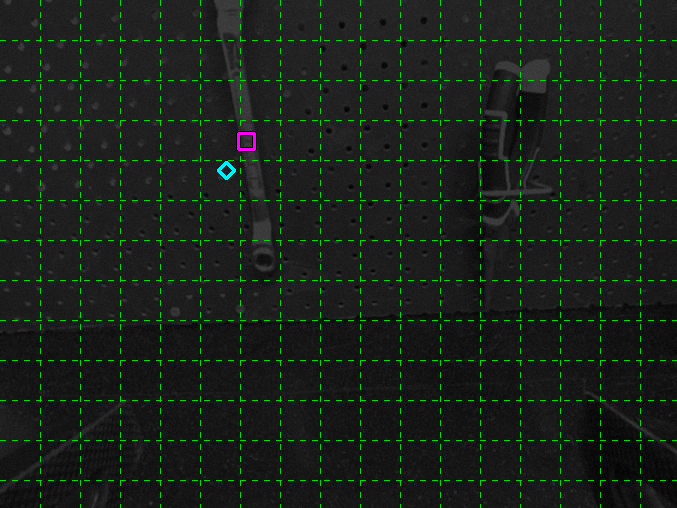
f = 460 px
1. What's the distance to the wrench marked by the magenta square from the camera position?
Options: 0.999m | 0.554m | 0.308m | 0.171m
0.308m
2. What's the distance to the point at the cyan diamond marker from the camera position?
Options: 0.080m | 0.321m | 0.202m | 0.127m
0.321m
